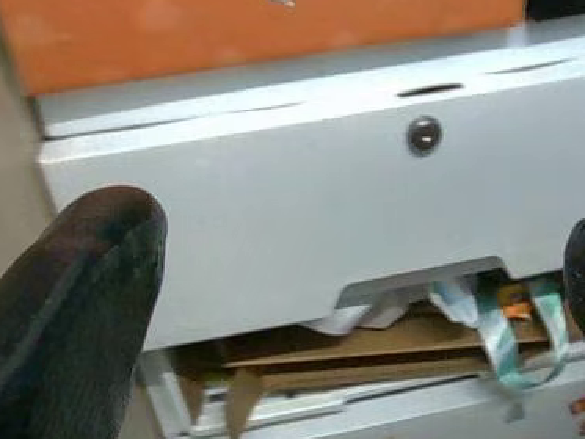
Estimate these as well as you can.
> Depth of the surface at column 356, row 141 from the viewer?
0.377 m
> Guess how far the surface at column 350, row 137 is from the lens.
0.375 m
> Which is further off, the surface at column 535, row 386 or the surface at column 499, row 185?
the surface at column 535, row 386
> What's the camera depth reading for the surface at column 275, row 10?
0.344 m
